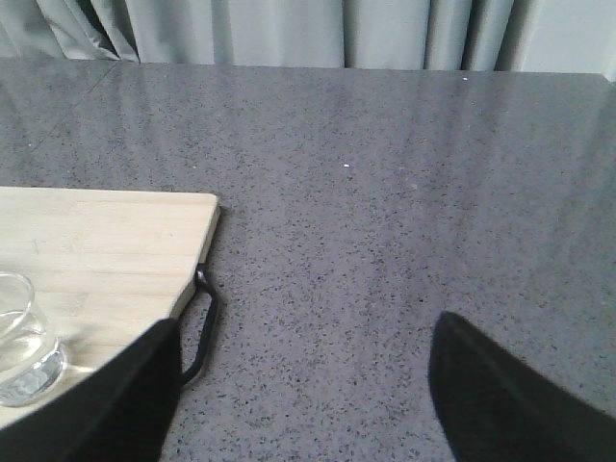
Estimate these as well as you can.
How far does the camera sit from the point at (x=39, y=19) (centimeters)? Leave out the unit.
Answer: 66.3
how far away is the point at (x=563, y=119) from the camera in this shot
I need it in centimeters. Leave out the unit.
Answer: 55.0
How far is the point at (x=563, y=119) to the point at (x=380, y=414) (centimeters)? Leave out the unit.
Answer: 43.6
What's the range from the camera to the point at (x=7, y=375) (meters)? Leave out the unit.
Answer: 0.266
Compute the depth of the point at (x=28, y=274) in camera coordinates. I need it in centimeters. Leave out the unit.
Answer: 33.9
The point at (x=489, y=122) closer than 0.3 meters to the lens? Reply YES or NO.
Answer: NO
